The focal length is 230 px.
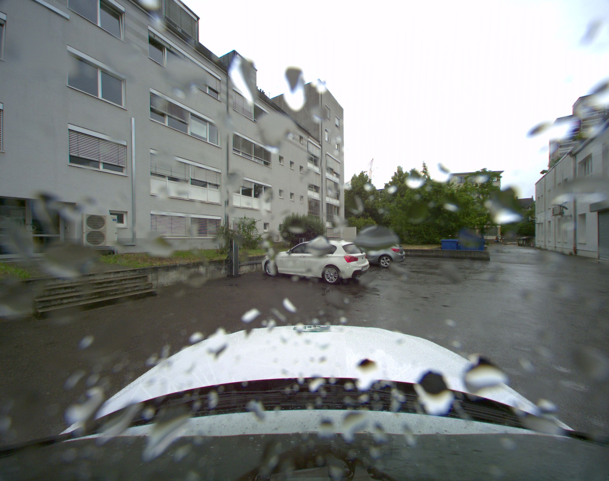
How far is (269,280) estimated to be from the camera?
806 cm

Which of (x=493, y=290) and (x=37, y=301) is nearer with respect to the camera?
(x=37, y=301)

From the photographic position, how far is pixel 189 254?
10.4 meters

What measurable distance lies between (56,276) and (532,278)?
1405cm

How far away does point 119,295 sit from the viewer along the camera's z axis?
5.51 metres

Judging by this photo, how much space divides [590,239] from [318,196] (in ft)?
73.7

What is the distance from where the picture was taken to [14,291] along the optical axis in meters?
4.49

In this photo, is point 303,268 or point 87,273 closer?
point 87,273

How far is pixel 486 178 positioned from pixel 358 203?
25356 mm

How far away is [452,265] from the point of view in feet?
39.2

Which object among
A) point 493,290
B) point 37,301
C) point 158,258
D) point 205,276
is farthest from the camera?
point 158,258

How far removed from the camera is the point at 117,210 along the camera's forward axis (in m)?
10.3

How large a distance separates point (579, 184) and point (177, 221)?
30098 millimetres

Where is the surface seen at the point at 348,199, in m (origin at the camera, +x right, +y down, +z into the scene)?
(7.15, -7.18, 41.49)

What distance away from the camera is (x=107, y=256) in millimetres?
9496

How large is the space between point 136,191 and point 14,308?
7818mm

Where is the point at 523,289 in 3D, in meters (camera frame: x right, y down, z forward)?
(6.17, 1.42, 6.55)

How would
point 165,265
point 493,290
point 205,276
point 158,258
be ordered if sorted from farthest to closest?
point 158,258 → point 205,276 → point 165,265 → point 493,290

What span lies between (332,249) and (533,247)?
37486mm

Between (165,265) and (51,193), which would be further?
(51,193)

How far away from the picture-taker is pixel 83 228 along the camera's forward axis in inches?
355

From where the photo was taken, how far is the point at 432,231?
76.8 feet

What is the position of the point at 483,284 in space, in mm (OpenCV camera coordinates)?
(5687, 1446, 7423)
